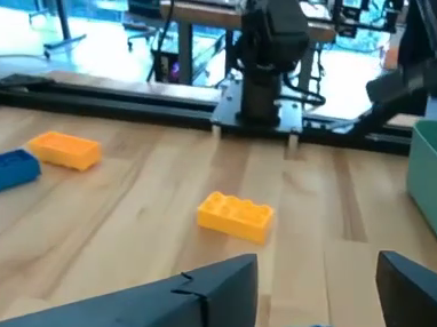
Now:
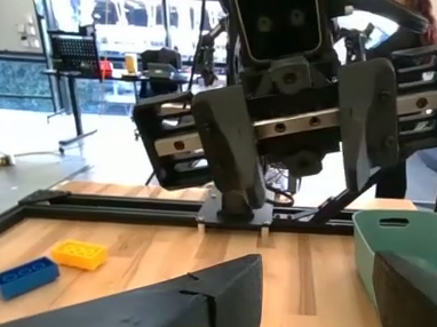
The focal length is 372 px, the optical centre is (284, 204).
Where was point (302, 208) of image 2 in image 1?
[336, 119]
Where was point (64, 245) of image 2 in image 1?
[46, 137]
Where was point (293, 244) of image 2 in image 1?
[328, 158]
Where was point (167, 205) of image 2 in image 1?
[173, 102]
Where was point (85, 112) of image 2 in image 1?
[72, 15]
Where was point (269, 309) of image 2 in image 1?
[307, 231]
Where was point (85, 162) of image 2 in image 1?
[74, 69]
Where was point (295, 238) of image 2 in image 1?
[331, 152]
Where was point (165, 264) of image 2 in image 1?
[174, 170]
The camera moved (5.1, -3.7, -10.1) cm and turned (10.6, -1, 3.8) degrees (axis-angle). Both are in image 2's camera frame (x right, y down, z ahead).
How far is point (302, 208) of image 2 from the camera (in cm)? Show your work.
Match in image 1: (336, 119)
Lens distortion: small
Without the rotation = (336, 119) rotated by (-10.6, 1, -3.8) degrees = (338, 186)
Shift in x = 338 - 302 = 36 px
Pixels from centre = 338 - 284 = 54 px
Depth = (focal length · move right - pixels from centre · move ahead) / shift = (372 · 5.1 - 54 · (-10.1)) / 36 = (1897.2 - (-545.4)) / 36 = 2442.6 / 36 = 67.8 cm
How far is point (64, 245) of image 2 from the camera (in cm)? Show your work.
Match in image 1: (46, 137)
Lens distortion: small
Without the rotation = (46, 137) rotated by (-10.6, 1, -3.8) degrees = (56, 222)
Shift in y = 222 - 245 = -23 px
Pixels from centre = 222 - 204 = 18 px
Depth = (focal length · move down - pixels from centre · move ahead) / shift = (372 · (-3.7) - 18 · (-10.1)) / (-23) = (-1376.4 - (-181.8)) / (-23) = -1194.6 / (-23) = 51.9 cm
